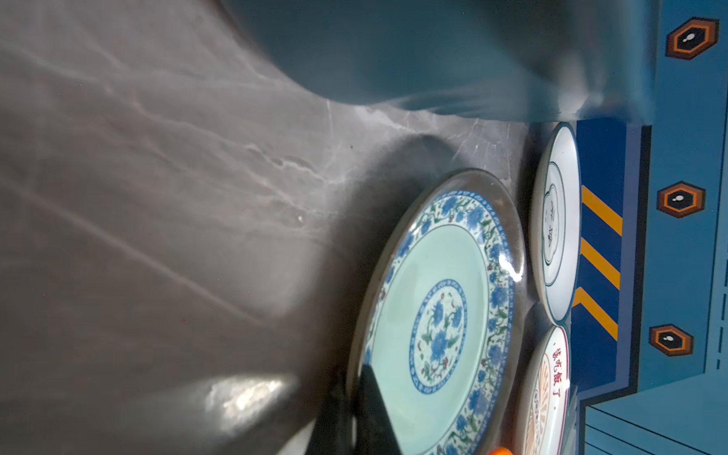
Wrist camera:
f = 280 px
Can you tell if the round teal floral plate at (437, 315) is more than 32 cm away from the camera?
No
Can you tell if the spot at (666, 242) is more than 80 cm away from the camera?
No
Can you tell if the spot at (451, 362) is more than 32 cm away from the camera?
No
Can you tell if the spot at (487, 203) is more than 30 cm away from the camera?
No
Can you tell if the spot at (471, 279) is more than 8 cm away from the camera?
Yes
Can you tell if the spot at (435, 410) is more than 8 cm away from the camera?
Yes
